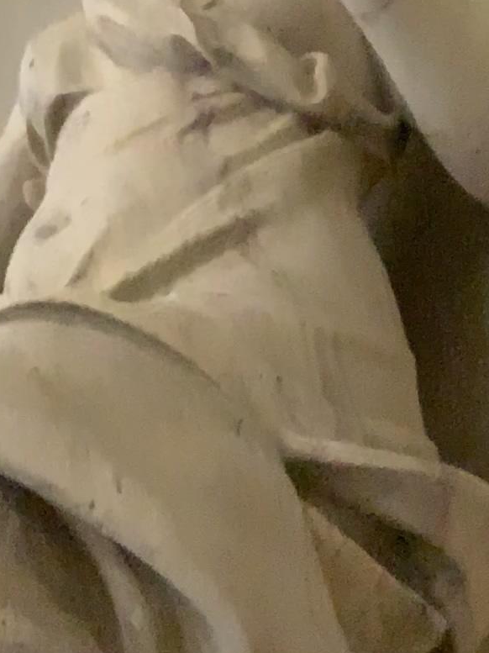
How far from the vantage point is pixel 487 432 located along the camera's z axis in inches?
87.1

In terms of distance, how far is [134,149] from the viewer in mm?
1965

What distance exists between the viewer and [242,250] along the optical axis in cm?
178

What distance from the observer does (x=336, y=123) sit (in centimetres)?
210

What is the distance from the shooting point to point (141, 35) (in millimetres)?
2094

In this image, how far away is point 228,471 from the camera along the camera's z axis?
52.5 inches

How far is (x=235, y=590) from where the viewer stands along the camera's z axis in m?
1.18

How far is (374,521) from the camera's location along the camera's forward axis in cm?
144
